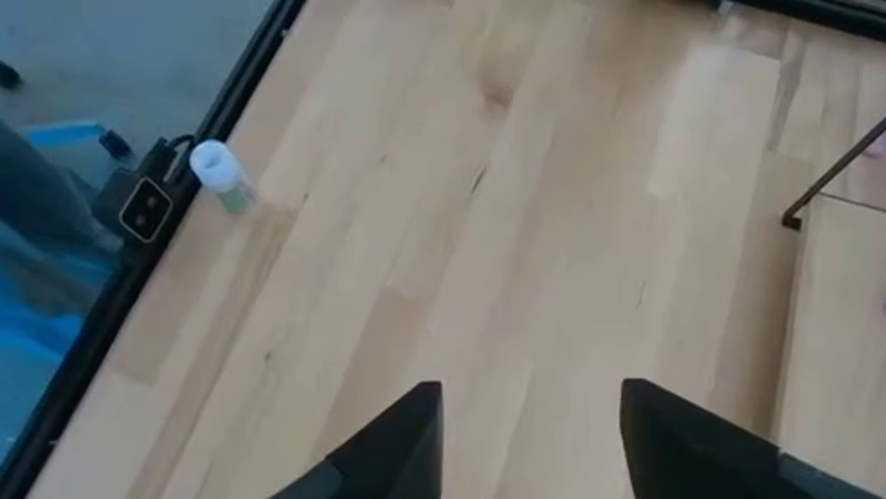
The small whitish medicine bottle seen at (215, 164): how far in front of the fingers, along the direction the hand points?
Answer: about 38.0 cm
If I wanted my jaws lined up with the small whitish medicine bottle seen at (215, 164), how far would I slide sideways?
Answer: 22.4 cm left
